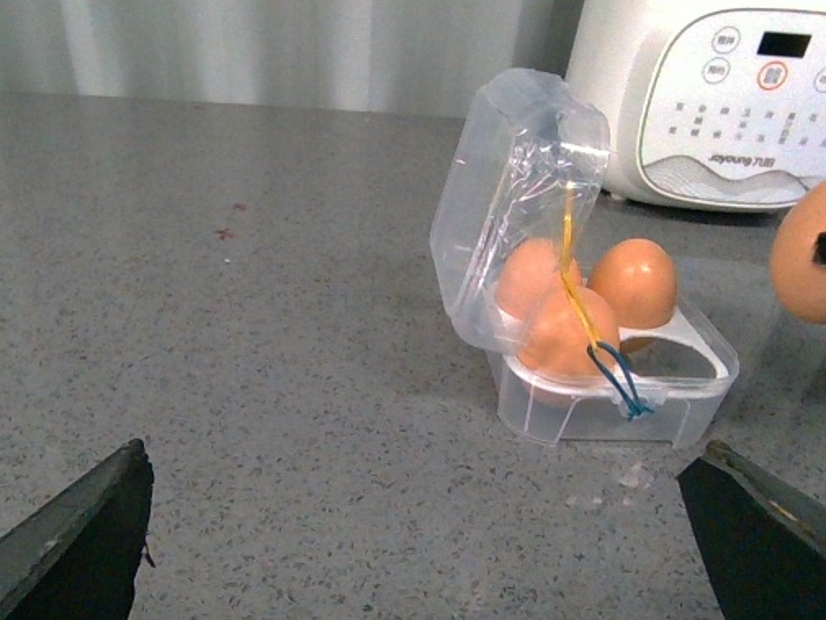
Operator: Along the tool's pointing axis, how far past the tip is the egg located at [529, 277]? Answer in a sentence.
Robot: The axial distance from the jaws to the egg located at [529, 277] is 134 millimeters.
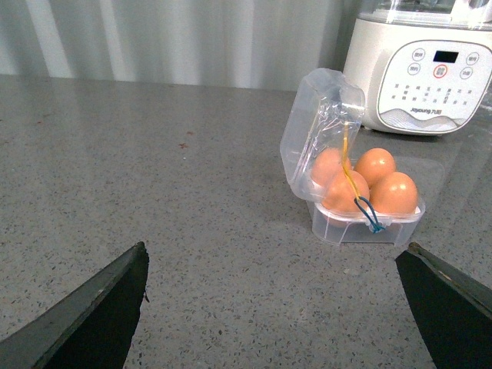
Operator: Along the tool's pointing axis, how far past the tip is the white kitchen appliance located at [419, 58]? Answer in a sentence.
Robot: The axial distance from the jaws to the white kitchen appliance located at [419, 58] is 380 millimeters.
